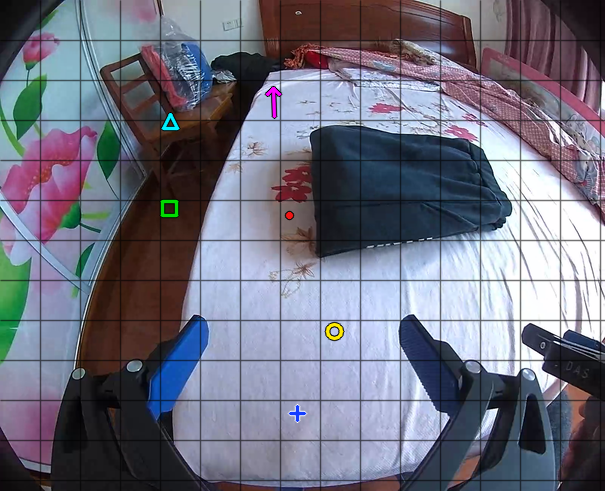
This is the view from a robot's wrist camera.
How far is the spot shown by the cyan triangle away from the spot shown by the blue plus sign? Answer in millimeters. 1176 mm
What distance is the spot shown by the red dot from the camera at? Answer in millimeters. 309 mm
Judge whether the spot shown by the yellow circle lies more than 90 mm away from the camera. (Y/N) Y
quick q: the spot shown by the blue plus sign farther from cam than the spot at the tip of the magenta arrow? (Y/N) N
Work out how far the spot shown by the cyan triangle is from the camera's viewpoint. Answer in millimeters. 826 mm
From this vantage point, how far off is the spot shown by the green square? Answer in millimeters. 1143 mm
